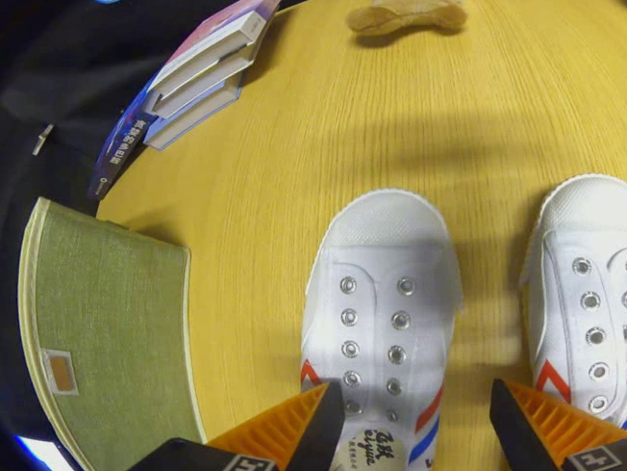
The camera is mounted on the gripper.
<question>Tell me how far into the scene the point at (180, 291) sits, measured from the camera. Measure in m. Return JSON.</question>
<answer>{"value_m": 0.300}</answer>
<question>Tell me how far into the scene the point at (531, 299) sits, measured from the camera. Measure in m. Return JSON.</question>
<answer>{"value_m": 0.120}</answer>
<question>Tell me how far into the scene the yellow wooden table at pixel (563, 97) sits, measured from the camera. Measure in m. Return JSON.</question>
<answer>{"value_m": 0.160}</answer>
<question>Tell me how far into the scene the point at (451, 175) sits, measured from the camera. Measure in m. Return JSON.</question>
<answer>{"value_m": 0.189}</answer>
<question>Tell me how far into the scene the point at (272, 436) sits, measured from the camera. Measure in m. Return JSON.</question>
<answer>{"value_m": 0.095}</answer>
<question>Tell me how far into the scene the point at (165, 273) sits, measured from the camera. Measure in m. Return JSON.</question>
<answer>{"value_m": 0.287}</answer>
